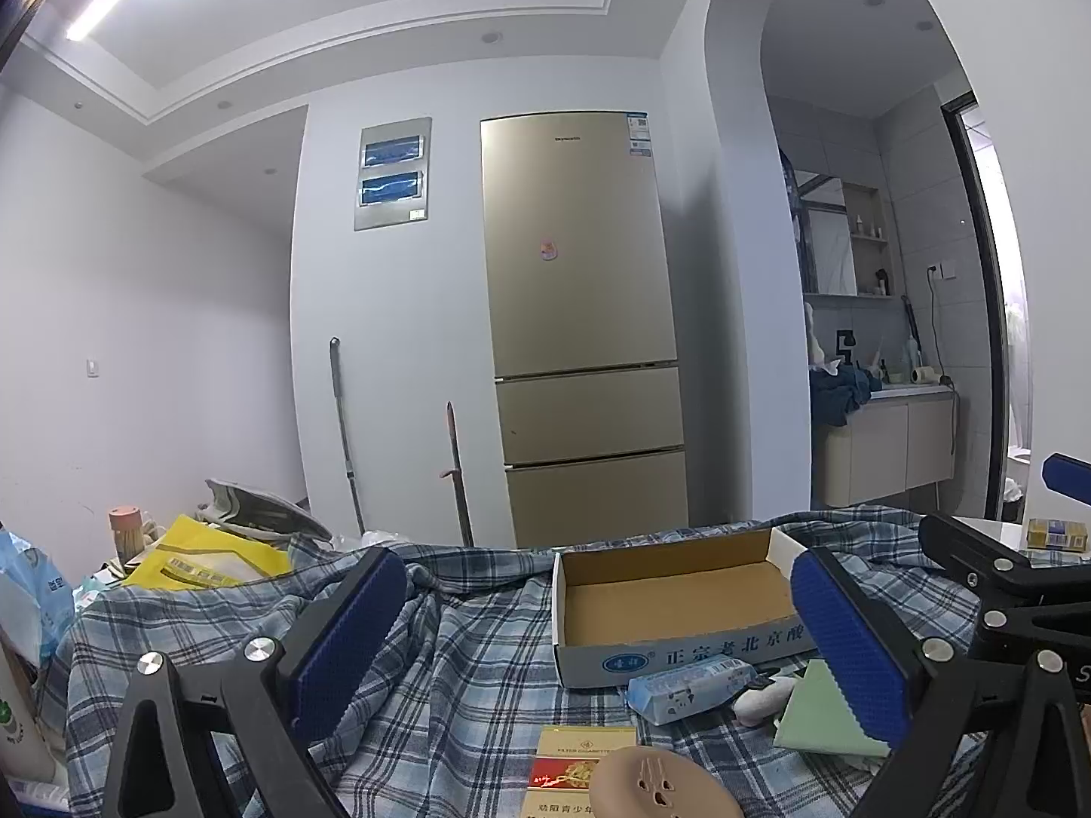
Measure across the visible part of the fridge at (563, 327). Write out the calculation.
Actual size: about 51.9 cm
Edges: (491, 334), (671, 318)
Size in pixels = sqrt((671 - 491)^2 + (334 - 318)^2) = 181 px
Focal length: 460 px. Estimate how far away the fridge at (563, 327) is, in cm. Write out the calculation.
Distance = focal length * actual size / size in pixels = 460 * 51.9 / 181 = 131.9 cm
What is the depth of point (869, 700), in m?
0.066
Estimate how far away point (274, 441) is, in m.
2.825
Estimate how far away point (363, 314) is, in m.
1.671
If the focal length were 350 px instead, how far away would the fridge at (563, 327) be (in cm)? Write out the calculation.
Distance = focal length * actual size / size in pixels = 350 * 51.9 / 181 = 100.4 cm
